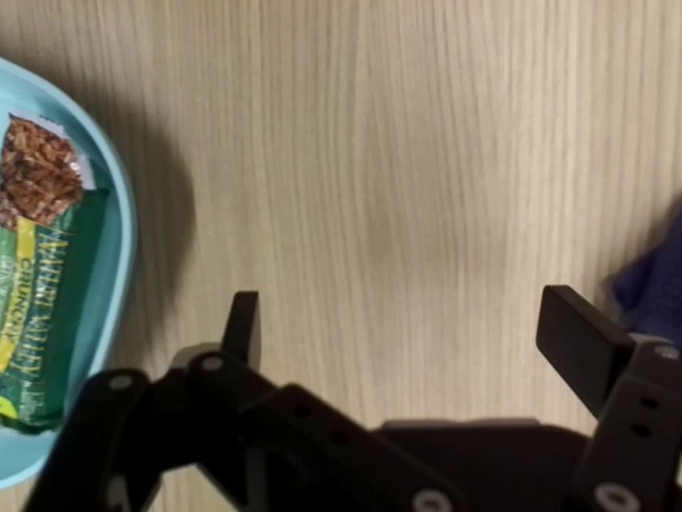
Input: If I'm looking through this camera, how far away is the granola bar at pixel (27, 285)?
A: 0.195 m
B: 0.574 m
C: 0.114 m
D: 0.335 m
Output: A
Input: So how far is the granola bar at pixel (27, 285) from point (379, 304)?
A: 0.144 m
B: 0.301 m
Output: A
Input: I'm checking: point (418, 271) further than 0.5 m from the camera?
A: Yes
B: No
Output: B
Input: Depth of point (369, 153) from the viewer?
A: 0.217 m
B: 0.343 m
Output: A
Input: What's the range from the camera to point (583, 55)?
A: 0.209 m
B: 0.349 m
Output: A
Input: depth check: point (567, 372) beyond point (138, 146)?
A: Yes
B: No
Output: B
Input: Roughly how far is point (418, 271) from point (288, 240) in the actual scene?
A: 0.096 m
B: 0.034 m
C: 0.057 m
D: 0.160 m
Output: C
